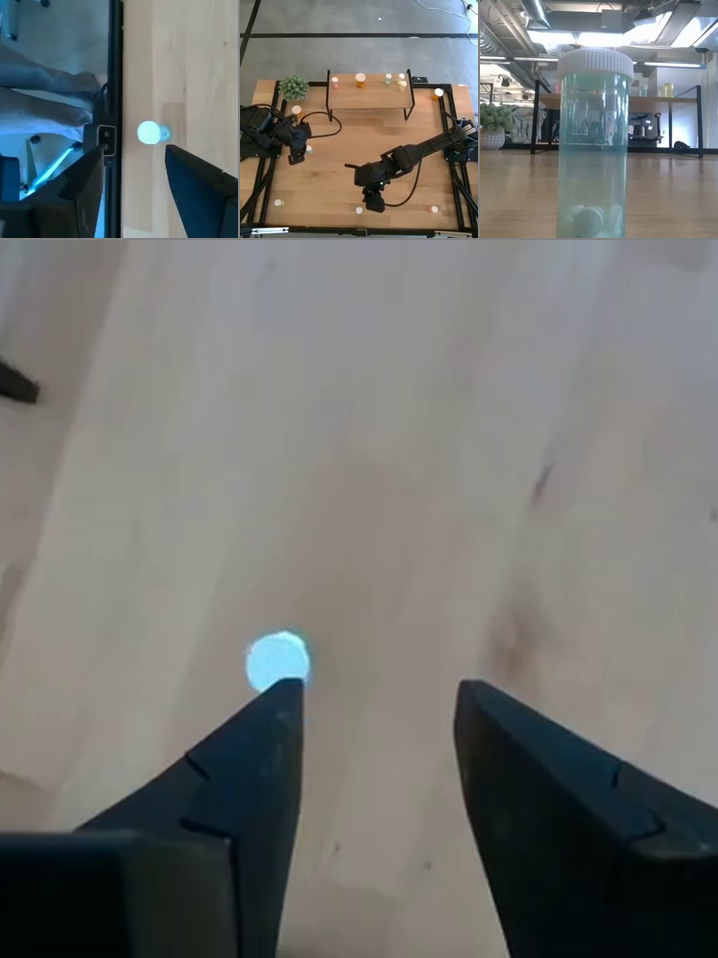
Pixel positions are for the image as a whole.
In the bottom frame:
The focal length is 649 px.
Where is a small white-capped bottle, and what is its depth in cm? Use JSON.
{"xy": [277, 661], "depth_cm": 27.4}
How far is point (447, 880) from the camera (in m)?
0.336
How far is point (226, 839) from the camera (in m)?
0.058
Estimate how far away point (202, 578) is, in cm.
33.3
